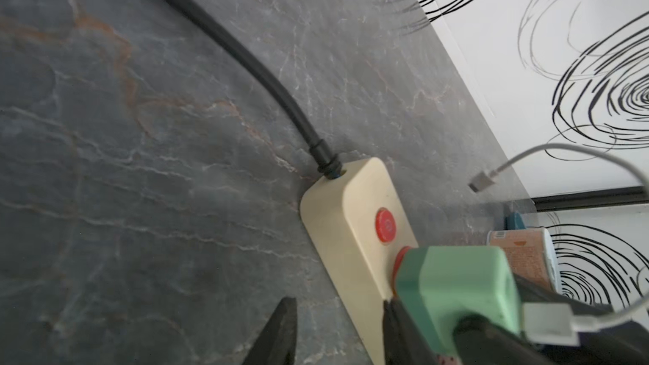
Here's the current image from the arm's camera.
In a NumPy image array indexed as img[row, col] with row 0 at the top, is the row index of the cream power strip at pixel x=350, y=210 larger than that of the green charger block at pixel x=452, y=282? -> no
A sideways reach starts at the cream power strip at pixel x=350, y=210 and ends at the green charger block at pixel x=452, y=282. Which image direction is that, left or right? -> right
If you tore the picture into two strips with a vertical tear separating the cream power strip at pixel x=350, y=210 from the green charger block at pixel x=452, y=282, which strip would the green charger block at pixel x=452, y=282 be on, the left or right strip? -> right
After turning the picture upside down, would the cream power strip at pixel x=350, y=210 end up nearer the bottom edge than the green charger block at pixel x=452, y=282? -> yes
